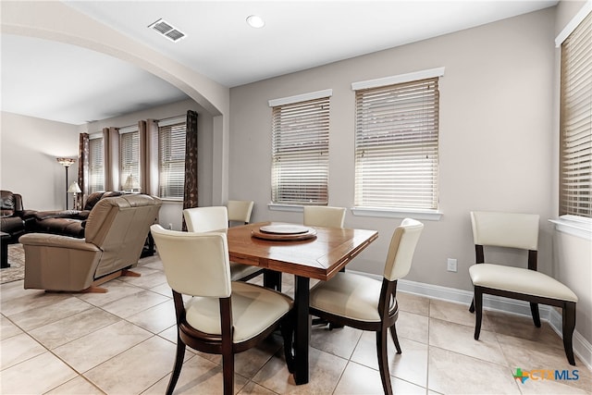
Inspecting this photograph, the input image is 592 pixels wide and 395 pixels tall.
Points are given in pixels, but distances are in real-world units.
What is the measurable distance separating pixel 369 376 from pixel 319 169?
229cm

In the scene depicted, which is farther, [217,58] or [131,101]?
[131,101]

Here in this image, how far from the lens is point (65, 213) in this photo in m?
4.86

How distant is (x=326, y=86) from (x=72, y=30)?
255 centimetres

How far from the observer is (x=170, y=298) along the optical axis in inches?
98.6

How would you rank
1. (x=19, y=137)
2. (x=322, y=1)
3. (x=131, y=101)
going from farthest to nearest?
1. (x=19, y=137)
2. (x=131, y=101)
3. (x=322, y=1)

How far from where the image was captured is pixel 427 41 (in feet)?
8.47

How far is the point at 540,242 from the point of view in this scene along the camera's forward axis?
2.18 m

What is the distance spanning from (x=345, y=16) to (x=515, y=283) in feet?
8.52

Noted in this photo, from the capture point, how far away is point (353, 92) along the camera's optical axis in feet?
9.68

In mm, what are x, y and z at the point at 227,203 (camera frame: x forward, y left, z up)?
(3928, 1100, -103)

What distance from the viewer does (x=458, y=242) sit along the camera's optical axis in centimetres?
248

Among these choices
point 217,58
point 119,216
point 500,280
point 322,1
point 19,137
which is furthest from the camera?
point 19,137

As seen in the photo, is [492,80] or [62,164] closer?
[492,80]

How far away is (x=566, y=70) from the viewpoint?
200 cm

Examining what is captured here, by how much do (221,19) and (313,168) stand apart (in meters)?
1.87

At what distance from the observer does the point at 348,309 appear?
135cm

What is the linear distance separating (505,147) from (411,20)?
148cm

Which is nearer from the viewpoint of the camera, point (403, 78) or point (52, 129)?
point (403, 78)

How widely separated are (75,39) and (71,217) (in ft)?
12.7

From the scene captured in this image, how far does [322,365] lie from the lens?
1.56 metres

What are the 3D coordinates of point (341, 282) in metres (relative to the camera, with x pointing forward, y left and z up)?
(1.62, -0.30, -0.56)

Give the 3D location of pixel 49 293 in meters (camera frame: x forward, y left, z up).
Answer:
(2.59, 2.59, -1.01)
